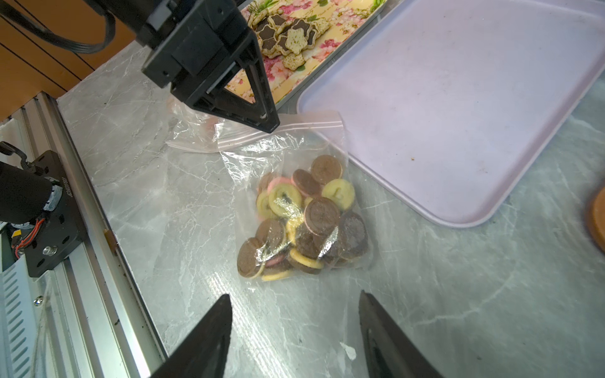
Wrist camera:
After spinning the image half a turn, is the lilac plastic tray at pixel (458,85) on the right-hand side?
No
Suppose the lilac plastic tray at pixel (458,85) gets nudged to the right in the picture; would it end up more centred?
No
